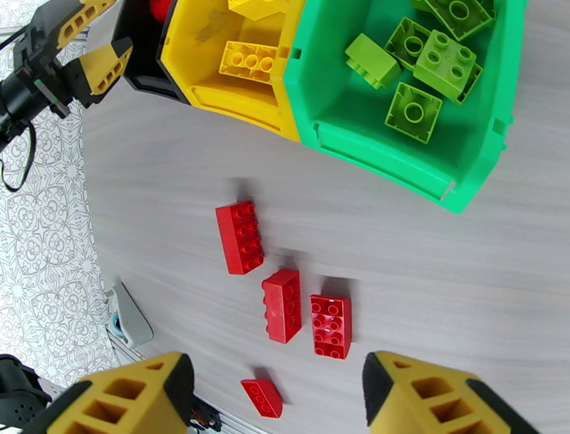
Depth-wise, of the yellow bin at pixel (213,96) and the spot at (80,370), the nearer is the yellow bin at pixel (213,96).
The z-distance from the camera to the green bin at pixel (335,100) is 7.8 in.
In this image, the depth of the spot at (348,111) is roughly 8.0 in.
A string stretched from the spot at (348,111) to the yellow bin at pixel (213,96) would measure 4.4 in.
Checking the spot at (482,152) against the spot at (423,106), the farther from the camera turns out to be the spot at (423,106).
The distance from the camera to the spot at (338,289) is 10.1 in.
Comparing the spot at (427,195) with the spot at (115,36), the object at greater depth is the spot at (115,36).
